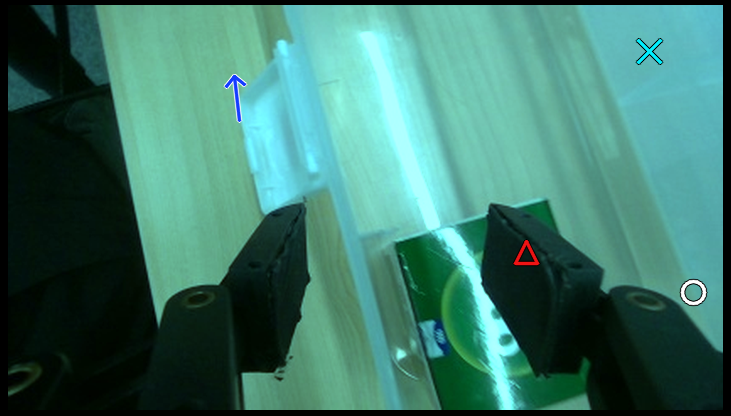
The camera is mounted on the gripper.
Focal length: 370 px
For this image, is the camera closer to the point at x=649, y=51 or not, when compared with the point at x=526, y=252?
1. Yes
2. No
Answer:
2.
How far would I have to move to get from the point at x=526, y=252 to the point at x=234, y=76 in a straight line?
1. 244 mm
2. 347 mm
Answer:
1.
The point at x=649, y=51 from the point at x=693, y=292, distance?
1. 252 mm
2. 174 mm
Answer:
2.
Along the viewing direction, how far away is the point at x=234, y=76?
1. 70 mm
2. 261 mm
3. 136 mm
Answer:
2.
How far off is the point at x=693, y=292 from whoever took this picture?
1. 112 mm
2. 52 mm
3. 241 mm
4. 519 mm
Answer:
3.
